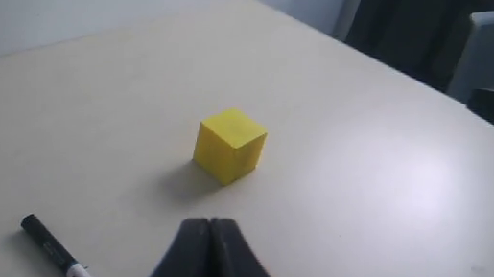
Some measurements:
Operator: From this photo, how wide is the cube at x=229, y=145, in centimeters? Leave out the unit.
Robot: 9.1
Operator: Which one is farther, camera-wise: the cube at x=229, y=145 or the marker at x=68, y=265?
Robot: cube
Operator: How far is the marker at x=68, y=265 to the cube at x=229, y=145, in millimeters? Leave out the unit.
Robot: 212
